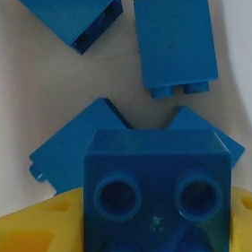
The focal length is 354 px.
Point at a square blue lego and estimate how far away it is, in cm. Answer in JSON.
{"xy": [157, 164], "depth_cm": 7.6}
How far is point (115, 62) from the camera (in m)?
0.180
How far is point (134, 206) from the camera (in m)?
0.073
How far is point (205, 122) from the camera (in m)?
0.148
